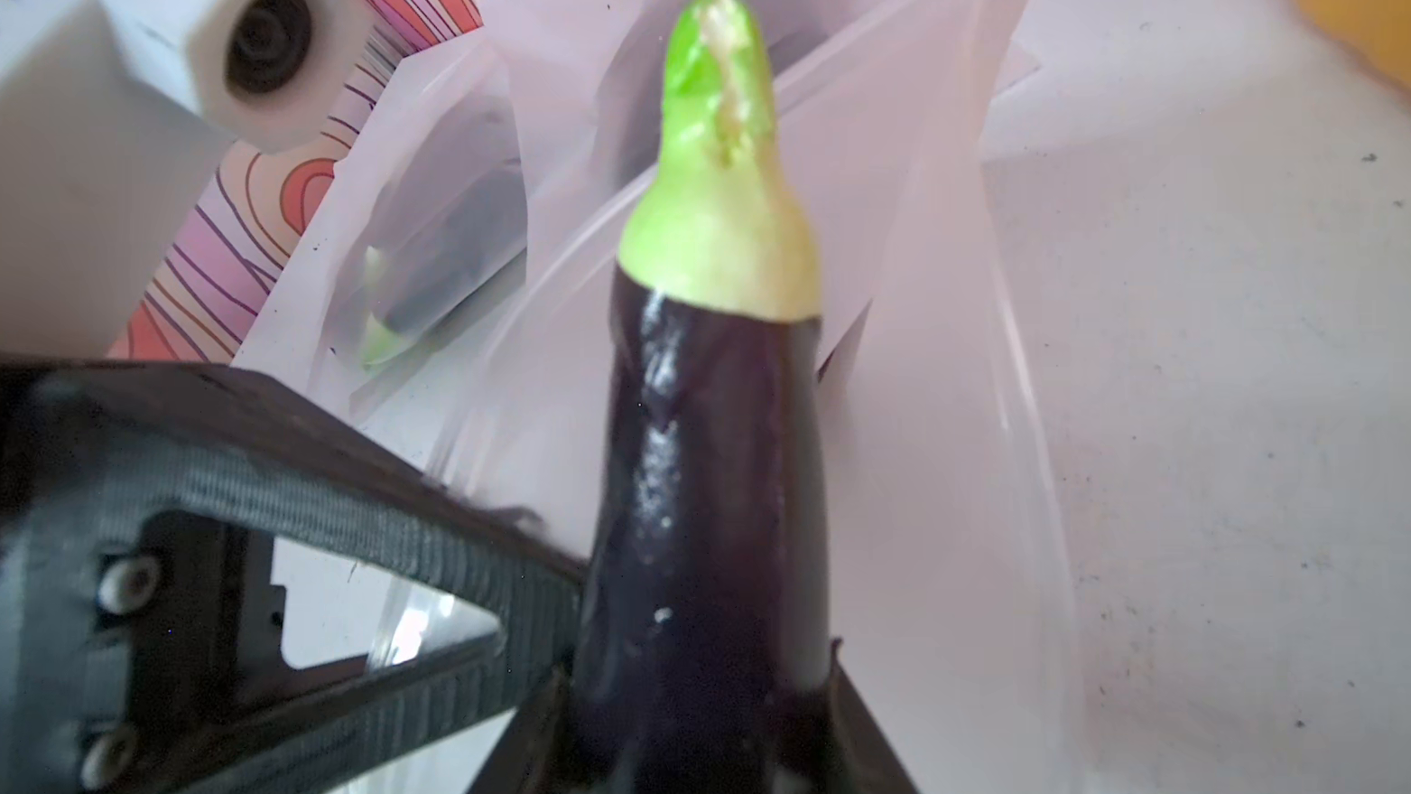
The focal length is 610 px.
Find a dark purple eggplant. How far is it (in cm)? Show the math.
Pixel: (697, 698)
Edge pixels: (608, 438), (821, 456)
Size in the image = sqrt((821 - 608)^2 + (456 - 438)^2) = 214 px
Real size: about 2.7 cm
Depth = focal length * real size / size in the image = 610 * 2.7 / 214 = 7.7 cm
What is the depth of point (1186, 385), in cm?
18.5
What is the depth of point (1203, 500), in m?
0.171
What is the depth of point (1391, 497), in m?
0.153
